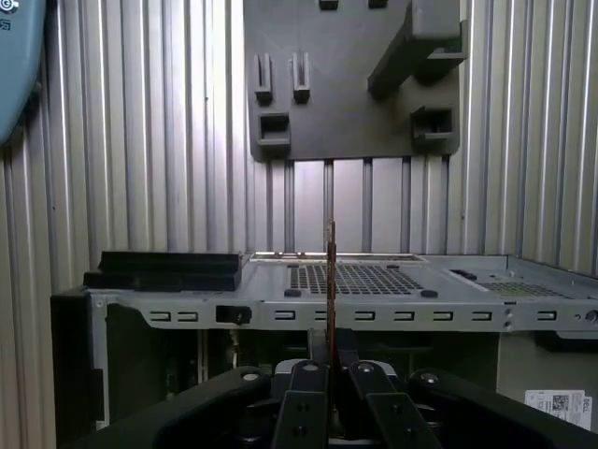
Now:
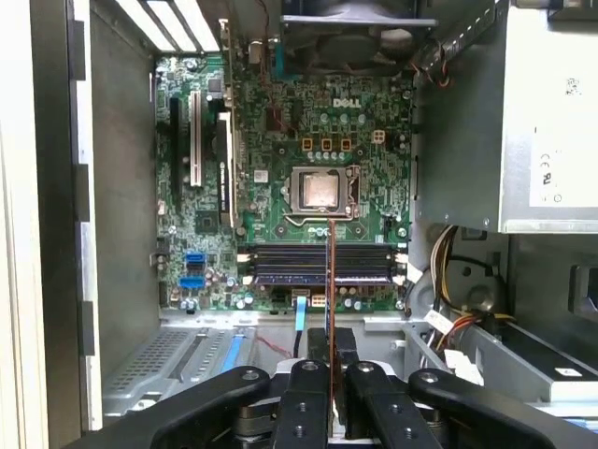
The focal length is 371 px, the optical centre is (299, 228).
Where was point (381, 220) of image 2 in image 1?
hidden
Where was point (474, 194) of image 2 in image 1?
out of view
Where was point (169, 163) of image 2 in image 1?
[177, 358]
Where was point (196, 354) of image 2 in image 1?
out of view
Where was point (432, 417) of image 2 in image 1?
on the gripper
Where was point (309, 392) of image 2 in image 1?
on the gripper
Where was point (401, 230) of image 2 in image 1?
hidden
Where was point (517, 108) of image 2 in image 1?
hidden
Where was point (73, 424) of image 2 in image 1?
out of view
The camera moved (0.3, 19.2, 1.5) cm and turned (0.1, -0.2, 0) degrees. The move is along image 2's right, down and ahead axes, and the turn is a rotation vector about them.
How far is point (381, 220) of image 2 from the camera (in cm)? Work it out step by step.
In image 1: hidden, so can't triangulate
Estimated depth: about 36.1 cm
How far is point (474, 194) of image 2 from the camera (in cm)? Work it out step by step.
In image 1: out of view, so can't triangulate
Estimated depth: about 25.0 cm
